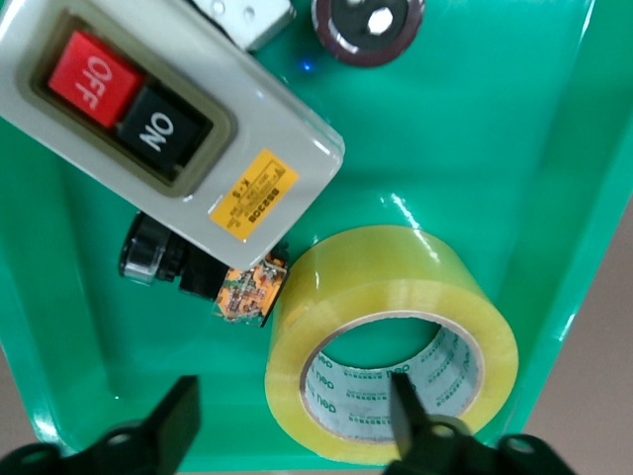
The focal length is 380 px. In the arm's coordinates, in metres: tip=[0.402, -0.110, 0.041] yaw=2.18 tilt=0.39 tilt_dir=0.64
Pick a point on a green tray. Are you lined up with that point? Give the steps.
Green tray: at (489, 139)
Going straight down, the gripper lands at: (295, 384)
Error right in the picture: about 0.086 m
Error up in the picture: about 0.092 m
Picture right, in the arm's axes = (cos(yaw), sin(yaw)) = (cos(2.18), sin(2.18)) = (-0.572, 0.820)
Picture up, in the arm's axes = (-sin(yaw), cos(yaw)) = (-0.820, -0.572)
Move = error right * picture right + error up * picture up = 0.086 * (-0.572, 0.820) + 0.092 * (-0.820, -0.572) = (-0.125, 0.018) m
Target = tip + move = (0.402, -0.110) + (-0.125, 0.018) = (0.277, -0.092) m
Distance to move = sqrt((-0.125)^2 + 0.018^2) = 0.126 m
Lined up (within 0.02 m)? 0.126 >= 0.02, so no
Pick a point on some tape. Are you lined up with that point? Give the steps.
Tape: at (363, 276)
Going straight down, the gripper lands at: (295, 384)
Error right in the picture: about 0.029 m
Error up in the picture: about 0.047 m
Picture right, in the arm's axes = (cos(yaw), sin(yaw)) = (cos(2.18), sin(2.18)) = (-0.572, 0.820)
Picture up, in the arm's axes = (-sin(yaw), cos(yaw)) = (-0.820, -0.572)
Move = error right * picture right + error up * picture up = 0.029 * (-0.572, 0.820) + 0.047 * (-0.820, -0.572) = (-0.055, -0.003) m
Target = tip + move = (0.402, -0.110) + (-0.055, -0.003) = (0.347, -0.113) m
Distance to move = sqrt((-0.055)^2 + (-0.003)^2) = 0.055 m
Lined up (within 0.02 m)? 0.055 >= 0.02, so no
